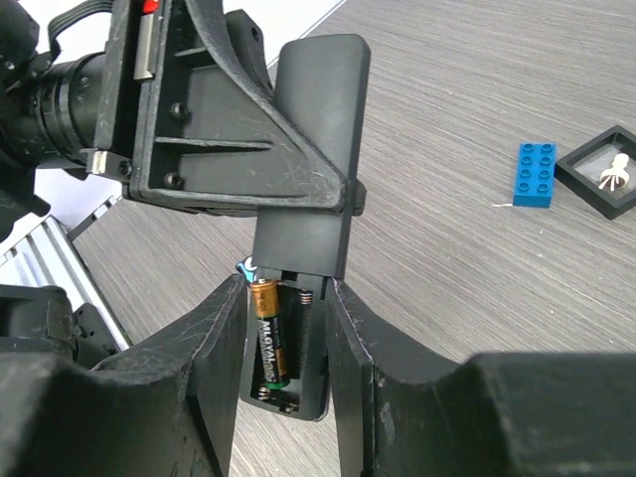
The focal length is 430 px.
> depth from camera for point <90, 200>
The camera sees point <90, 200> at a depth of 65.0 cm.
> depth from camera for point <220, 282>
The camera sees point <220, 282> at a depth of 48.3 cm.
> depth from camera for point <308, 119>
The camera sees point <308, 119> at a depth of 16.7 cm.
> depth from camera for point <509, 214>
The camera sees point <509, 214> at a depth of 42.5 cm.
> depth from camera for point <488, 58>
The camera sees point <488, 58> at a depth of 54.4 cm.
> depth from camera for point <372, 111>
The camera sees point <372, 111> at a depth of 55.4 cm.
